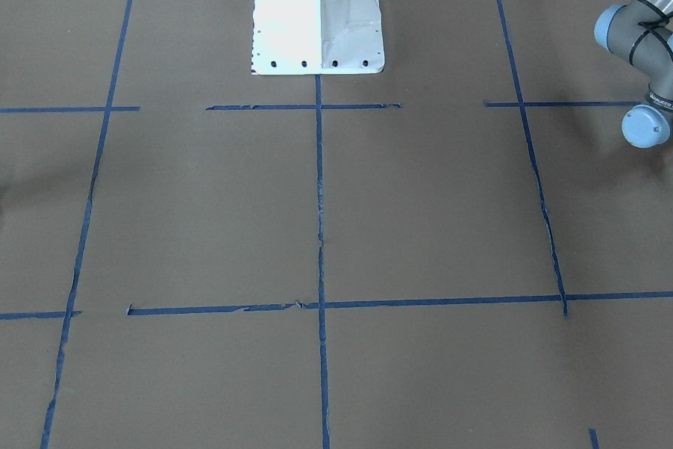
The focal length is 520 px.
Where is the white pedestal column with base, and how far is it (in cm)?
(304, 22), 99.5 cm
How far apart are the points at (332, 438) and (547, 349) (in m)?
0.36
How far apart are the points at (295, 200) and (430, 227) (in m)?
0.24
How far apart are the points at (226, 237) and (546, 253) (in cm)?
55.0
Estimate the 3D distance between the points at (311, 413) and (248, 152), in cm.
47.9
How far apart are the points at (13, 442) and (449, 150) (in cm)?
83.9
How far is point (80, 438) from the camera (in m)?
0.74
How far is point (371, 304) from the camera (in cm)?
83.8
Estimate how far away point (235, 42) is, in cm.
105.7
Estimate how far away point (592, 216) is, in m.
0.92
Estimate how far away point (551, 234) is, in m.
0.91
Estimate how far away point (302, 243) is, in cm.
88.1
